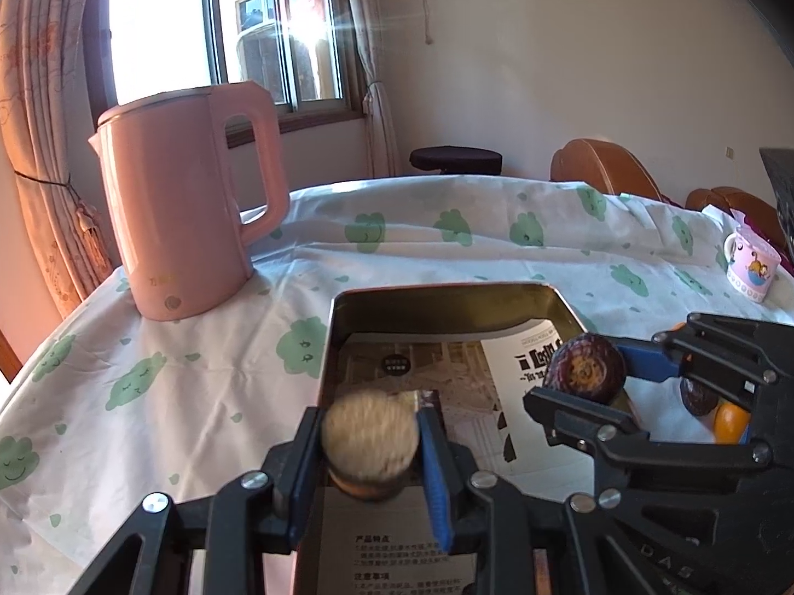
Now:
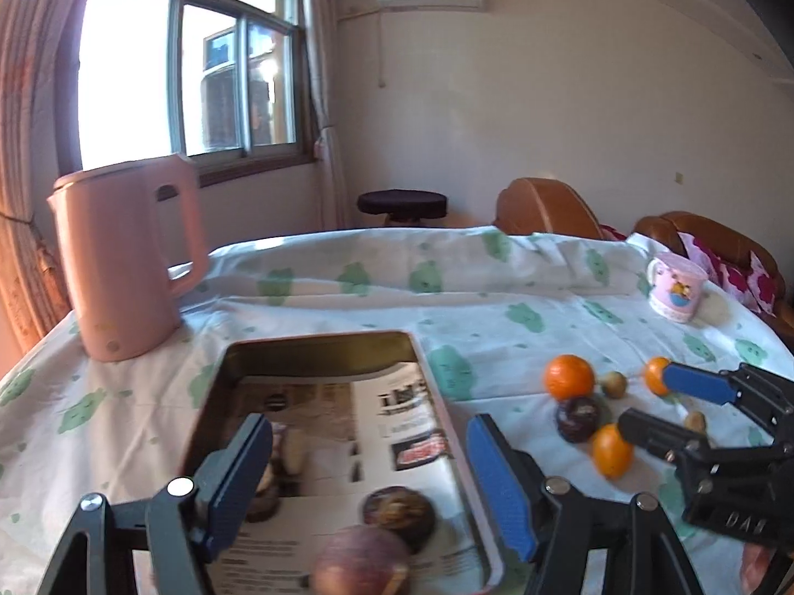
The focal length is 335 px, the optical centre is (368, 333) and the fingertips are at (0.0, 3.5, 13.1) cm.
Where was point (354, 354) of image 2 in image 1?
[479, 308]
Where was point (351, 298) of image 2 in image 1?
[453, 247]
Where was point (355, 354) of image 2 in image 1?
[480, 308]
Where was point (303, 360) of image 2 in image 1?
[422, 314]
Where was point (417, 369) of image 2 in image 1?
[555, 328]
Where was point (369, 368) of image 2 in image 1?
[497, 325]
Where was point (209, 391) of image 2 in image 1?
[328, 353]
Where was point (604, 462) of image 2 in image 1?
[728, 437]
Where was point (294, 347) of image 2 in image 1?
[415, 298]
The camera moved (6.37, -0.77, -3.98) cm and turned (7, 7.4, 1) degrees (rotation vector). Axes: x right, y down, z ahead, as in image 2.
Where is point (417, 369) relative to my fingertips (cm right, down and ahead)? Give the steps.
Same point in image 1: (555, 328)
Lens distortion: too large to triangulate
Depth: about 26.1 cm
Right of the camera = (x - centre x) * depth / focal length = (417 - 368) * 26.1 / 335 = 3.8 cm
Down from the camera = (y - centre y) * depth / focal length = (369 - 333) * 26.1 / 335 = 2.8 cm
From the fingertips = (right, down, depth) - fingertips = (3.8, 2.8, 26.1) - (0.0, 3.5, 13.1) = (3.8, -0.7, 13.0) cm
Is that point where the fingertips would close? no
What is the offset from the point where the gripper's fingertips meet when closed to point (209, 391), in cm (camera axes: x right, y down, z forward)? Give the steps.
Same point in image 1: (328, 353)
Lens distortion: too large to triangulate
Depth: about 20.2 cm
Right of the camera: about -10.6 cm
Down from the camera: about 3.9 cm
From the fingertips = (right, down, depth) - fingertips = (-10.6, 3.9, 20.2) - (0.0, 3.5, 13.1) = (-10.6, 0.4, 7.1) cm
Is that point where the fingertips would close? no
